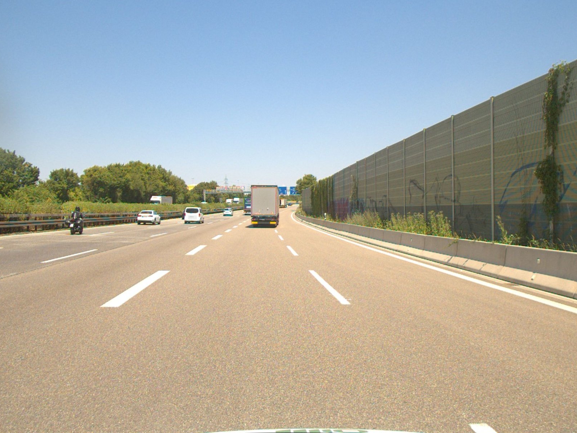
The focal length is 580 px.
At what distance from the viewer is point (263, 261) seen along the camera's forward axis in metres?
18.8

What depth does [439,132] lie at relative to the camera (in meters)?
26.0

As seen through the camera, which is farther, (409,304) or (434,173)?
(434,173)

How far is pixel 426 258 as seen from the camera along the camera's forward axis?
20.4 meters

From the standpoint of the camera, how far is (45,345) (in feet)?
22.0

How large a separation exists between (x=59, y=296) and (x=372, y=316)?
5776 mm

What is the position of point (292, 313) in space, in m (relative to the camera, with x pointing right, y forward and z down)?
(0.06, 9.02, 1.42)

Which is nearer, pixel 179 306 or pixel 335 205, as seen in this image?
pixel 179 306

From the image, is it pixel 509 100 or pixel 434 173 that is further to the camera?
pixel 434 173

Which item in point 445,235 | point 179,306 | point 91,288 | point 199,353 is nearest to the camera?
point 199,353

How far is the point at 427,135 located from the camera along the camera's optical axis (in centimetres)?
2800

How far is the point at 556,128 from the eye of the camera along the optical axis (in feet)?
52.7

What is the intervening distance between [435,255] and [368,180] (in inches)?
911

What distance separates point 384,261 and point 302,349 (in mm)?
13326

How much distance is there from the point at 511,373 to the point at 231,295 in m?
6.14

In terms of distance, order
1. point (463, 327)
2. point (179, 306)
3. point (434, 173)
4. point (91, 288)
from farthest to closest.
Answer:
point (434, 173) > point (91, 288) > point (179, 306) > point (463, 327)

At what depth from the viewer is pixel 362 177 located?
45724 mm

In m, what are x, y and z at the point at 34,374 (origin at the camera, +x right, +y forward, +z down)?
(-2.37, 5.46, 1.40)

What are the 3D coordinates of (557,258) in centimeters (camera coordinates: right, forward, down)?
(581, 1256, 86)

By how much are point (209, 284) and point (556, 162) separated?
10.2m

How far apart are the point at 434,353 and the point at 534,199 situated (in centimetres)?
1247

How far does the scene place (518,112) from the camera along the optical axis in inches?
724

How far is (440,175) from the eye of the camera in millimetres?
26037
